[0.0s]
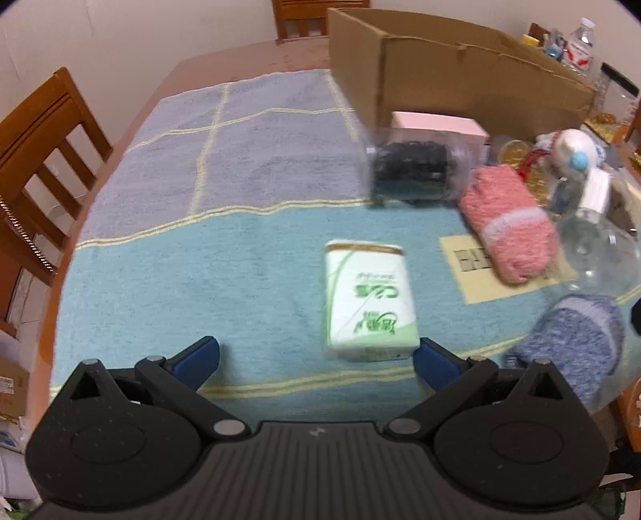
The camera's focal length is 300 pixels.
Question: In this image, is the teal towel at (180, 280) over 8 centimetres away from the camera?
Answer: yes

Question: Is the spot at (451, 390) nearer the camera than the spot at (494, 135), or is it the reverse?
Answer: spot at (451, 390)

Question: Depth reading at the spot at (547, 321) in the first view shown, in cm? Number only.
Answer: 13.1

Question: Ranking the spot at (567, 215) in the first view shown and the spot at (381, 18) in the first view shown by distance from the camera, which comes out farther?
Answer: spot at (381, 18) in the first view shown

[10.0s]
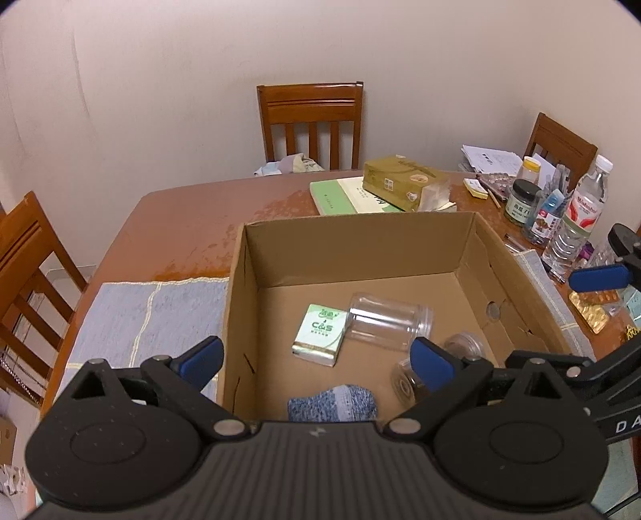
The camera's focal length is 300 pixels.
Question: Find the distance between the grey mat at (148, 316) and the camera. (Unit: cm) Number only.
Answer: 35.4

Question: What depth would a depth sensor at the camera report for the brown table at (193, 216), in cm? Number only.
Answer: 53.1

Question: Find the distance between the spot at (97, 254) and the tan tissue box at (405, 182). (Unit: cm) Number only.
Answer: 168.7

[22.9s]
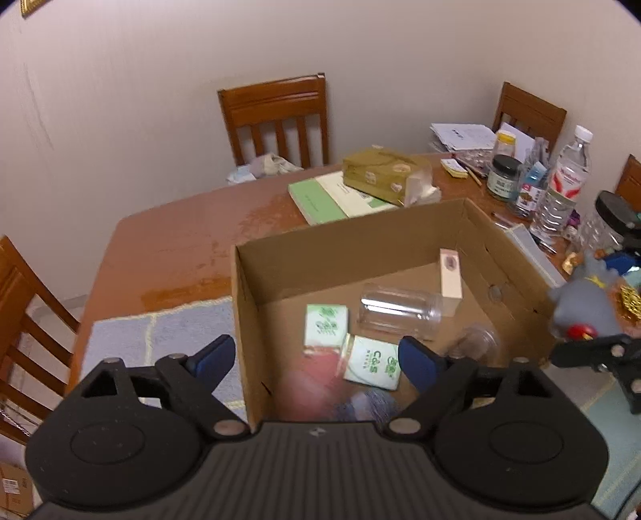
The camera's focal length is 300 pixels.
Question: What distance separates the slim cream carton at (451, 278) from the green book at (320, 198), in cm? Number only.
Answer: 26.7

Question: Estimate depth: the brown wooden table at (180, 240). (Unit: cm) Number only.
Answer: 49.4

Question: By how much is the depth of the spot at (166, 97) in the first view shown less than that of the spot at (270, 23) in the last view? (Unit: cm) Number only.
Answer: 38.3

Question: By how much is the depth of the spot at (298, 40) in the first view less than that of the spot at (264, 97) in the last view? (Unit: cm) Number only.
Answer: 38.0

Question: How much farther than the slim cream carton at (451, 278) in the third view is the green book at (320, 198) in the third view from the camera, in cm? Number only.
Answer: 17.3

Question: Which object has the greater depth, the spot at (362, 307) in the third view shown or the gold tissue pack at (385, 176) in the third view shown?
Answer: gold tissue pack at (385, 176) in the third view shown

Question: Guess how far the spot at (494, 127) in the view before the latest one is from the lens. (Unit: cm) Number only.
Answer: 109.3

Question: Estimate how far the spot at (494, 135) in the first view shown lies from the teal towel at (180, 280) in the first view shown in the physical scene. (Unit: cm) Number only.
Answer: 31.8

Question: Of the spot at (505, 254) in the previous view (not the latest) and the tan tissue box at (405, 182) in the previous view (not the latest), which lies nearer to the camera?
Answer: spot at (505, 254) in the previous view (not the latest)

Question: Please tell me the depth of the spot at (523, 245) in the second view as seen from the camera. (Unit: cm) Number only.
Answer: 46.0

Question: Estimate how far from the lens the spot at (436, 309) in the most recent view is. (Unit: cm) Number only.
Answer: 29.7

